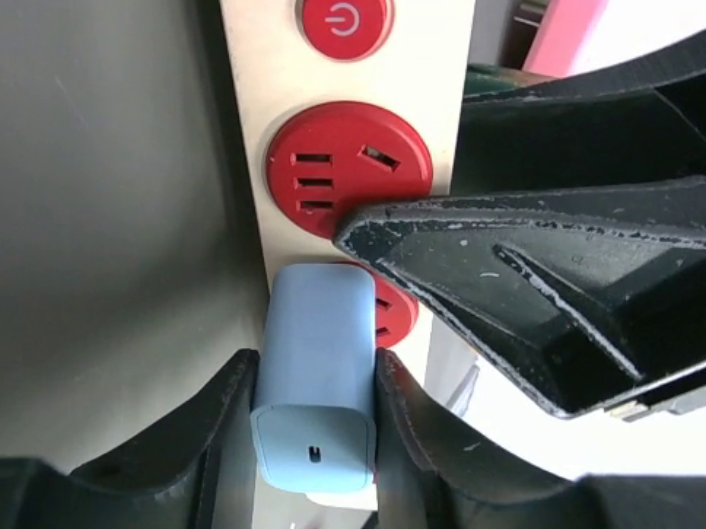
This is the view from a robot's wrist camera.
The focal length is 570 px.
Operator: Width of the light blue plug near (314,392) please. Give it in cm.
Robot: 2.5 cm
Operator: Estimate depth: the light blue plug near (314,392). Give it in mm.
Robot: 121 mm
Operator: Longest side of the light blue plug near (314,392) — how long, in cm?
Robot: 5.6 cm
